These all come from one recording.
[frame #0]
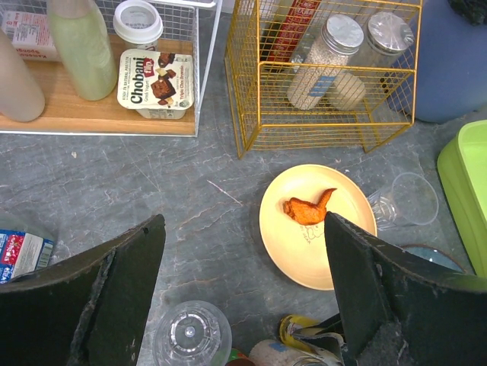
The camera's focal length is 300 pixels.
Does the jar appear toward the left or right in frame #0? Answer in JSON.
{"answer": "right"}
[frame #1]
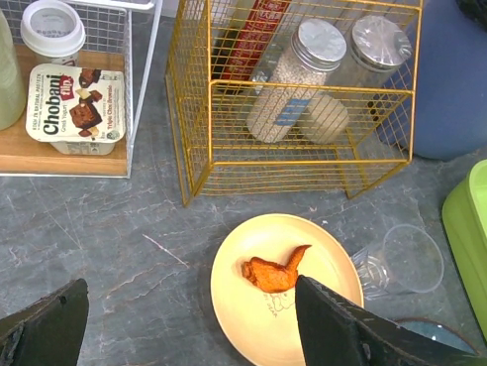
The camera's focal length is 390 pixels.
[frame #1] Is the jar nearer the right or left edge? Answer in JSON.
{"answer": "right"}
